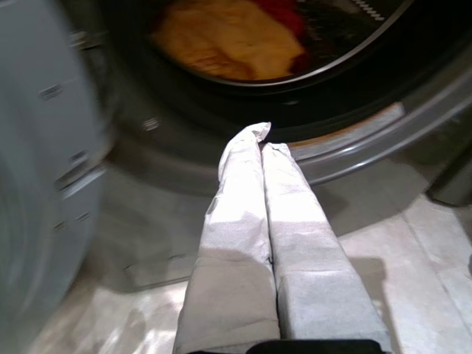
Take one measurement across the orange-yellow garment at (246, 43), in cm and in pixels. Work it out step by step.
Physical size ≈ 22.5 cm
Opposite edges: (165, 13), (292, 61)
Size in the image = sqrt((292 - 165)^2 + (61 - 13)^2) = 136 px
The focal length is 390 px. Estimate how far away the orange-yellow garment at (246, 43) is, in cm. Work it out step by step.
Depth = focal length * physical size / size in the image = 390 * 22.5 / 136 = 64.5 cm
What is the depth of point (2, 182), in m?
0.225
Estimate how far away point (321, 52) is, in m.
0.672
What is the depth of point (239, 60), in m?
0.616
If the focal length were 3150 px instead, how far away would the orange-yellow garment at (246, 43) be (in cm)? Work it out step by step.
Depth = focal length * physical size / size in the image = 3150 * 22.5 / 136 = 521.1 cm
